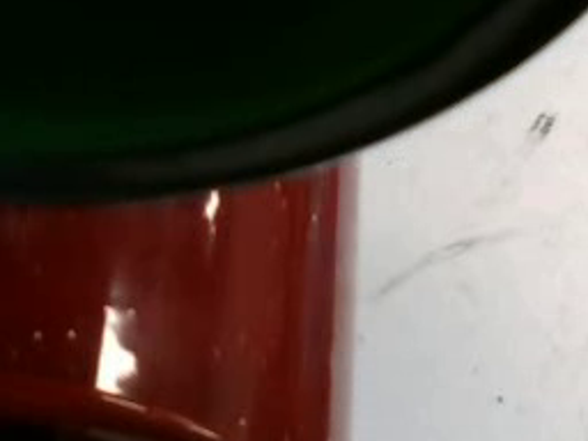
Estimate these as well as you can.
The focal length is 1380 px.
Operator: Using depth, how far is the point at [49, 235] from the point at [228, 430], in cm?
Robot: Approx. 3.5 centimetres.
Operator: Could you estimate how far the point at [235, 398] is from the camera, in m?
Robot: Approx. 0.171 metres.
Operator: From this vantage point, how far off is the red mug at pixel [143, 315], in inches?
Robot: Approx. 6.8 inches.
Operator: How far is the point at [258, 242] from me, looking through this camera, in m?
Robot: Approx. 0.191 metres.
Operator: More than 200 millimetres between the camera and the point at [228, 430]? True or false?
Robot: False.
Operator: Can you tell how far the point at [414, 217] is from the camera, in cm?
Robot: Approx. 33.5 centimetres.
